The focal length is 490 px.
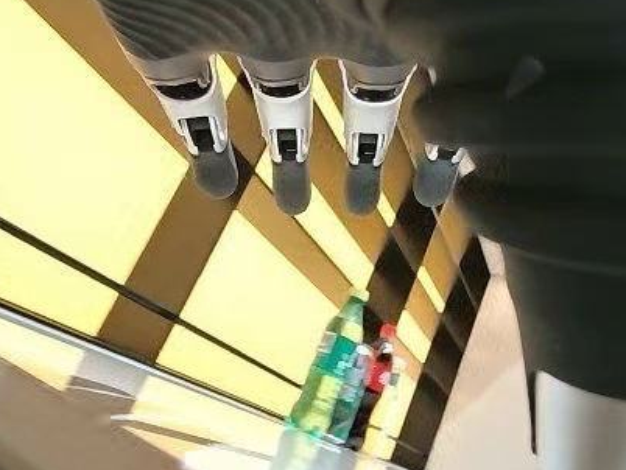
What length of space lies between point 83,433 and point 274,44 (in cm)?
10.2

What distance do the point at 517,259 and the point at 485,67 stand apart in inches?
1.14

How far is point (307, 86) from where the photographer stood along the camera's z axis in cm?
16.0

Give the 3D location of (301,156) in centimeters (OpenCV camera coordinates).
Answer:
(-0.4, -2.8, 18.4)

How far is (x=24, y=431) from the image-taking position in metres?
0.104

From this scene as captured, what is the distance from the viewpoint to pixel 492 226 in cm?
7.2

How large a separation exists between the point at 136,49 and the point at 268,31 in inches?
1.16

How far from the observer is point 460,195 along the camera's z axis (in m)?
0.079

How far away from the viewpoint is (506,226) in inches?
2.75

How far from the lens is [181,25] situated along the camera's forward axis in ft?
0.313

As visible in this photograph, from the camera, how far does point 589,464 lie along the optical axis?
85 mm

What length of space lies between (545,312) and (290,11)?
0.209ft

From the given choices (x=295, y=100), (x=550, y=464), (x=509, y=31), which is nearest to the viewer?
(x=509, y=31)

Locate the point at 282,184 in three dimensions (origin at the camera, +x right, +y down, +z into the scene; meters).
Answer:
(-0.011, -0.019, 0.189)

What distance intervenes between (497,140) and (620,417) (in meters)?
0.052

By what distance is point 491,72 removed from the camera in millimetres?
64

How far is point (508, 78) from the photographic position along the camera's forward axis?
6.3 cm

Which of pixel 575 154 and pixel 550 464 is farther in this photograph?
pixel 550 464

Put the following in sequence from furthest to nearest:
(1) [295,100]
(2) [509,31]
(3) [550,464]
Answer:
(1) [295,100] → (3) [550,464] → (2) [509,31]

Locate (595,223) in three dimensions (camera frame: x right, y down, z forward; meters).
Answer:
(0.035, -0.001, 0.061)

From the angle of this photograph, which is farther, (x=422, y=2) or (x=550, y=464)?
(x=550, y=464)

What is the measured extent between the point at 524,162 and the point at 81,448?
0.109 metres
